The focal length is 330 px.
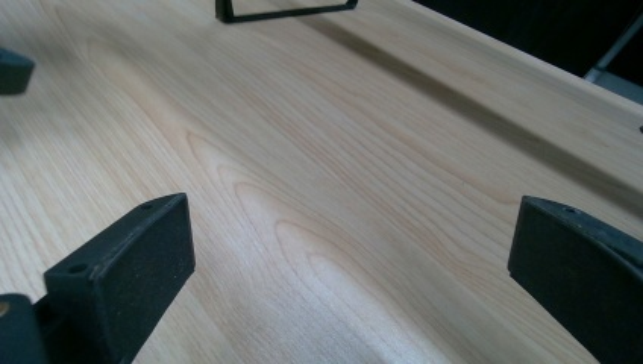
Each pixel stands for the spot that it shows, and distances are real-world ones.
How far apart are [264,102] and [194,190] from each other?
90mm

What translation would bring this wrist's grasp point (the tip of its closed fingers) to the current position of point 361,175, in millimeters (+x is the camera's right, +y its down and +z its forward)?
(14, -10, 74)

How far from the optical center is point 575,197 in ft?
0.706

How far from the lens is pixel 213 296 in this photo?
12.0cm

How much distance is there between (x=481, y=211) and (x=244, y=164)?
13.4cm

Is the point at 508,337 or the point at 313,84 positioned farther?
the point at 313,84

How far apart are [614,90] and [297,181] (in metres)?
1.822

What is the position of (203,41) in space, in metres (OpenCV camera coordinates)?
(-0.095, -0.113, 0.266)

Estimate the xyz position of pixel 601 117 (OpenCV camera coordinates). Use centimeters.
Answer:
(28.4, -6.5, 33.1)

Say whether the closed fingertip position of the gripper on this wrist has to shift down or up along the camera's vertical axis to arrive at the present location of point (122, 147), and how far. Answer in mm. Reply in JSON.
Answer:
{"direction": "up", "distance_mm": 23}

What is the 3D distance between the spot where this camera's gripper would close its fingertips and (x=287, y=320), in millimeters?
49

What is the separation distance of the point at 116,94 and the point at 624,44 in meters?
1.798

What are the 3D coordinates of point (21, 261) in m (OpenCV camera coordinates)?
(-0.104, 0.028, 0.114)

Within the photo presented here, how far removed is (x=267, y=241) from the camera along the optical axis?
0.463ft

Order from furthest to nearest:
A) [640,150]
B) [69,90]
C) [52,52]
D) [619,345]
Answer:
[640,150]
[52,52]
[69,90]
[619,345]

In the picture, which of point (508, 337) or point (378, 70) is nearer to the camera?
point (508, 337)

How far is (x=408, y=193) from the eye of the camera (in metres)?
0.183

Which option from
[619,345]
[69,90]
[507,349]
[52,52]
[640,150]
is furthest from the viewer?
[640,150]

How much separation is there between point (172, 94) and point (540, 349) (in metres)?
0.229

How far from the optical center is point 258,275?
129mm

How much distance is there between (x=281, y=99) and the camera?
0.227 m

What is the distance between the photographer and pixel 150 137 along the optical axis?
0.566 feet

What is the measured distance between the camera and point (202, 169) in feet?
0.537

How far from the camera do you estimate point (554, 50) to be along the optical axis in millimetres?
1666

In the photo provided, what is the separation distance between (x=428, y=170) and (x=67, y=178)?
0.187m

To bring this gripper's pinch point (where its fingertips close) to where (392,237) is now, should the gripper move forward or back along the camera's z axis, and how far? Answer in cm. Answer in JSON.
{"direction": "forward", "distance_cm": 4.5}

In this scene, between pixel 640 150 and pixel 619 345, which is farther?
pixel 640 150
